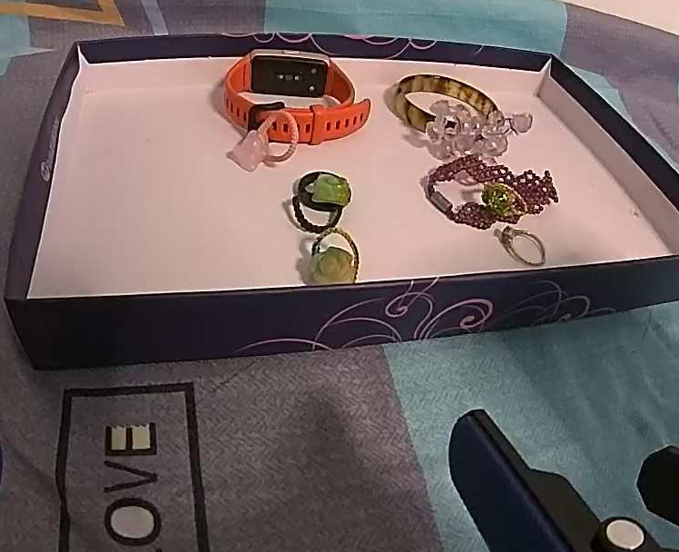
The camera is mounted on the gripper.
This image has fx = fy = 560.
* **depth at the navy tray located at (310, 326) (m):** 0.17
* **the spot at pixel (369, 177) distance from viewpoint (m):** 0.25
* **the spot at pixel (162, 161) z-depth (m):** 0.23
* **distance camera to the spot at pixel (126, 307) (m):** 0.14
